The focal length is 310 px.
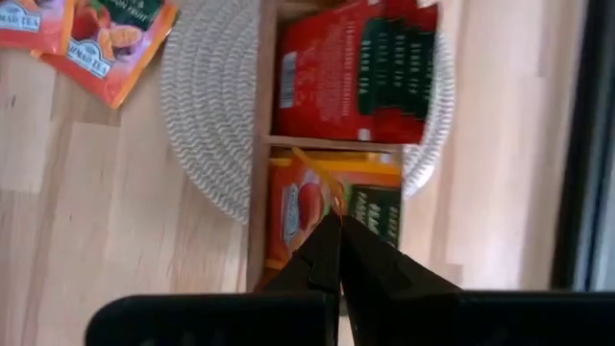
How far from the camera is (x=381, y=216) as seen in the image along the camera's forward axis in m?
0.151

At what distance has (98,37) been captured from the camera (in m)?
0.196

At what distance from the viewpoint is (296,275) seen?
0.064 m

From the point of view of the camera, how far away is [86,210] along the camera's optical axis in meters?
0.202

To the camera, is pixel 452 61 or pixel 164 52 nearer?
pixel 164 52

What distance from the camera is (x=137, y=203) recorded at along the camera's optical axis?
0.205 m

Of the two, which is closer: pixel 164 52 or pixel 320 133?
pixel 320 133

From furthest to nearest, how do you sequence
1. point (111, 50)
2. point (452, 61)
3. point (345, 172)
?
point (452, 61), point (111, 50), point (345, 172)

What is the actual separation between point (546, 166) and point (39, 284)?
36.2 centimetres

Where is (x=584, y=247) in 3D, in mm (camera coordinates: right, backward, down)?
(194, -221, 53)

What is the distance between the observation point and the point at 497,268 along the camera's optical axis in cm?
22.9

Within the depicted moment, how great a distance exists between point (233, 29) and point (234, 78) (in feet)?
0.105

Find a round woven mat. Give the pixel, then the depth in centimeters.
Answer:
(207, 144), 20.3 centimeters

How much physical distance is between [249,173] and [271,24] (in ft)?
0.302

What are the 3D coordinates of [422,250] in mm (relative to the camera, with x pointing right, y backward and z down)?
(79, -224, 56)

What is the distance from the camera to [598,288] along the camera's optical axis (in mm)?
223

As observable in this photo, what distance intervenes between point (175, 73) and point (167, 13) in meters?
0.039

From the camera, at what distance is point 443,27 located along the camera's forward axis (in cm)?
22.2
